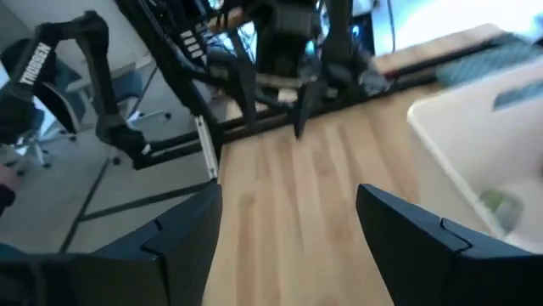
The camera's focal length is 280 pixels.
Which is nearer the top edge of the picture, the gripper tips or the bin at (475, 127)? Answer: the bin at (475, 127)
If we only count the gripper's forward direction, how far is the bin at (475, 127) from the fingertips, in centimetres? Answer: approximately 23.2 cm
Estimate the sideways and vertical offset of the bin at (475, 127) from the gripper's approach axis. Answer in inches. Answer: 9.5 in to the right and 1.3 in down
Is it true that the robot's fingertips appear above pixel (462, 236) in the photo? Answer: yes
